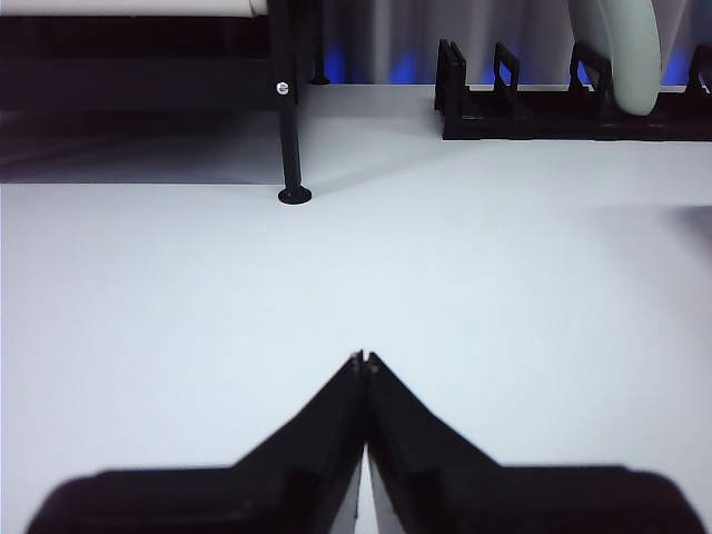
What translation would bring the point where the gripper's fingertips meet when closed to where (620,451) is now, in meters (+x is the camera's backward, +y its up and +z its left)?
(-0.102, -0.058, -0.118)

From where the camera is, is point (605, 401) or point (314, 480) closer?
point (314, 480)

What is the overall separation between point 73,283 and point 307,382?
0.614 feet

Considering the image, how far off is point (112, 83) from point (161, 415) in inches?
9.60

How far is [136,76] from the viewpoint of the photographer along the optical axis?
1.177 feet

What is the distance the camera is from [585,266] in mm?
354

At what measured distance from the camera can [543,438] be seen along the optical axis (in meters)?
0.241

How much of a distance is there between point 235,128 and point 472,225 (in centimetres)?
31.6

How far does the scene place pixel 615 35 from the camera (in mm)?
480

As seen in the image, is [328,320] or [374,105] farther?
[374,105]

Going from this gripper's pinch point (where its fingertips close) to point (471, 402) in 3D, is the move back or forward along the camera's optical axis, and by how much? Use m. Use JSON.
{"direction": "forward", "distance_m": 0.127}

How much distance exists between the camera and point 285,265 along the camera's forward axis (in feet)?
1.174

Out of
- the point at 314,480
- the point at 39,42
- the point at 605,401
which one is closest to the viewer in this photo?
the point at 314,480

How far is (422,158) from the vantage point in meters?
0.508

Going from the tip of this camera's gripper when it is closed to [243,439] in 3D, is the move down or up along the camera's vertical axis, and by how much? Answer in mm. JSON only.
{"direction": "down", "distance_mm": 55}

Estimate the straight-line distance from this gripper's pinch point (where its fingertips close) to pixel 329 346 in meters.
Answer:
0.161

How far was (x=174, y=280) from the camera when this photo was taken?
343 mm

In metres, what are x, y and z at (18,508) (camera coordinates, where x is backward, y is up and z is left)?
(-0.214, -0.103, 0.147)

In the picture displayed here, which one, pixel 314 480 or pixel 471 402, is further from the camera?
pixel 471 402

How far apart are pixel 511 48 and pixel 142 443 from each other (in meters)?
0.702

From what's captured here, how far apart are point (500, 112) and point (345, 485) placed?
526 mm

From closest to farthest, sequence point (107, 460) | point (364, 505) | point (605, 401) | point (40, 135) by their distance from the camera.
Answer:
point (364, 505) → point (107, 460) → point (605, 401) → point (40, 135)

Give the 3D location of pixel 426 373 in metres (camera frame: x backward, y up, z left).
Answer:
(-0.275, -0.058, -0.034)

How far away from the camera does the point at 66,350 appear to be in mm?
290

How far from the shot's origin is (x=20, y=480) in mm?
225

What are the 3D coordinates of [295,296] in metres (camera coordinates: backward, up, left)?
(-0.329, -0.019, 0.045)

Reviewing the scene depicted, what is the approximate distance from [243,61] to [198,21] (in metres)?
0.051
